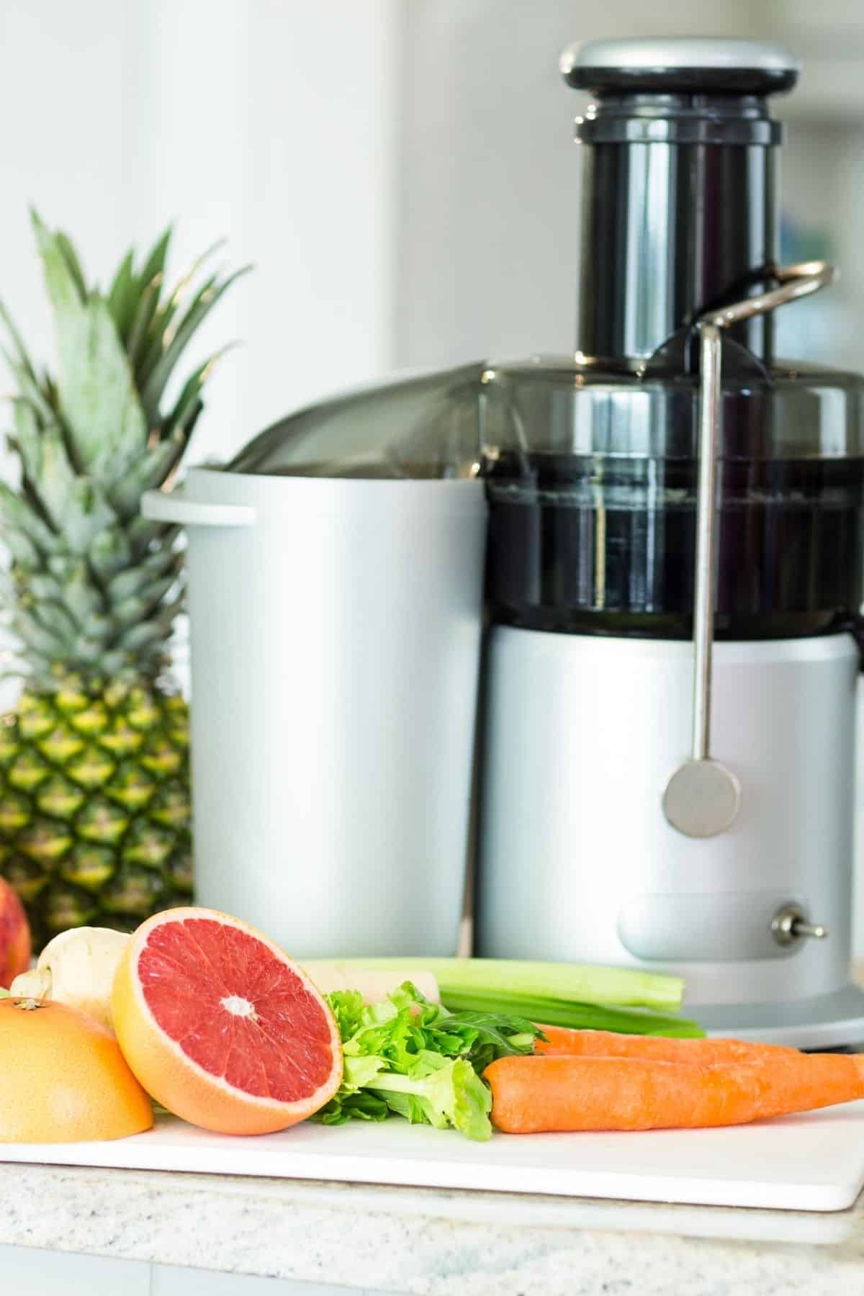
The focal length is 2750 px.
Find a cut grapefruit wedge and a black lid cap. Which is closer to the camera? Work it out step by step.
Cut grapefruit wedge: at (223, 1023), depth ≈ 96.7 cm
Black lid cap: at (679, 65), depth ≈ 113.4 cm
Depths: 96.7 < 113.4
Closer: cut grapefruit wedge
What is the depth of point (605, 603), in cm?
114.5
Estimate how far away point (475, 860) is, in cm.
121.0
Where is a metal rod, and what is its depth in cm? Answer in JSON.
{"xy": [706, 539], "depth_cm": 110.7}
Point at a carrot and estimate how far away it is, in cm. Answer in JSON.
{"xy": [653, 1047], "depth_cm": 105.4}
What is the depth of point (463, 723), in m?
1.185
